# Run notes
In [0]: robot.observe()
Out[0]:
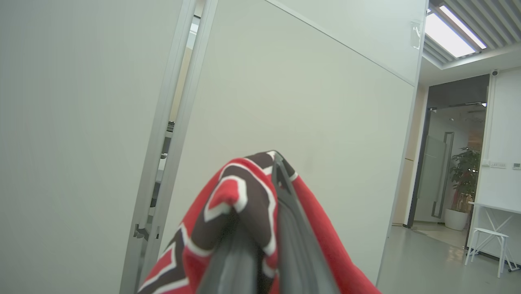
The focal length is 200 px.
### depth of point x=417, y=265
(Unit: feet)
About 5.7 ft

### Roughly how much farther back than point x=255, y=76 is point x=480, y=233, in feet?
About 4.9 ft

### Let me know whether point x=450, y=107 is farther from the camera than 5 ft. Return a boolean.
True

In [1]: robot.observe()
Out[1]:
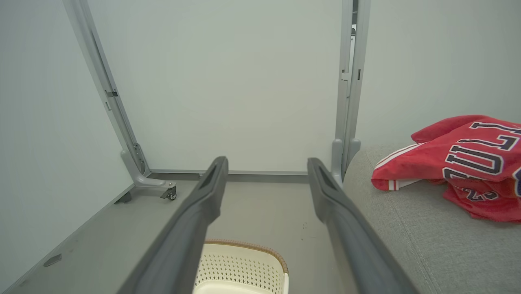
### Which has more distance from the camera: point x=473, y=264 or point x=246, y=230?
Point x=246, y=230

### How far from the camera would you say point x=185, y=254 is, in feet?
About 0.2 ft

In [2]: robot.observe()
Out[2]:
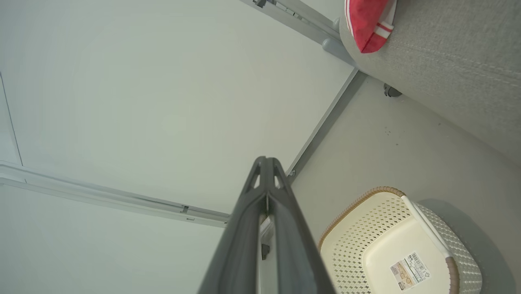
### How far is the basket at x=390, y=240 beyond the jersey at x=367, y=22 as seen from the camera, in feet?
About 0.8 ft

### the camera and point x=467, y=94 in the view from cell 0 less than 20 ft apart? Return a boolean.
True

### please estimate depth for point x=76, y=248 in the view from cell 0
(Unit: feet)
About 1.6 ft

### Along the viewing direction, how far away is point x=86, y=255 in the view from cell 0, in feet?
About 1.6 ft

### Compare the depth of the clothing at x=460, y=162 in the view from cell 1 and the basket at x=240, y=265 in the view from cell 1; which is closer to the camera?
The clothing

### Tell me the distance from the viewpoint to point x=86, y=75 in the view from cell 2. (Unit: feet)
About 2.2 ft

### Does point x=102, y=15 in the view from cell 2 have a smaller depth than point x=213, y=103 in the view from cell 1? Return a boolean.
True

